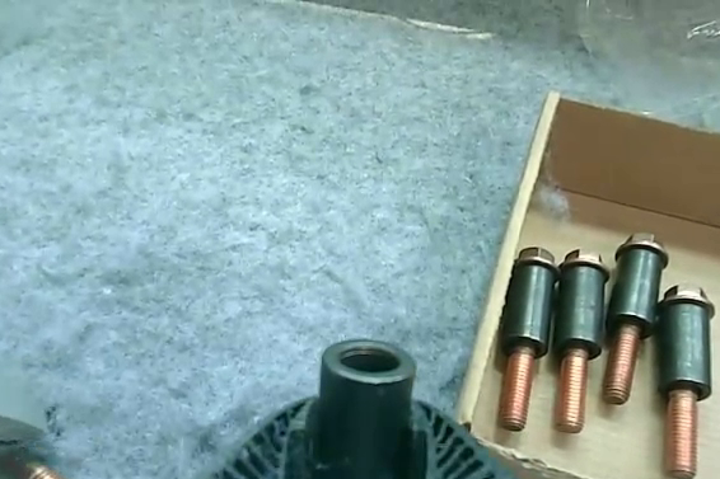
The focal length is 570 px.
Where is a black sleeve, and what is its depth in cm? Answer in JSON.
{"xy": [366, 433], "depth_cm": 11.5}
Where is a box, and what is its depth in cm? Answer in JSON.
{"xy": [657, 167], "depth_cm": 24.5}
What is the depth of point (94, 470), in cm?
19.5
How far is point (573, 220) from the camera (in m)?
0.260
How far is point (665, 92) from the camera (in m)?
0.312
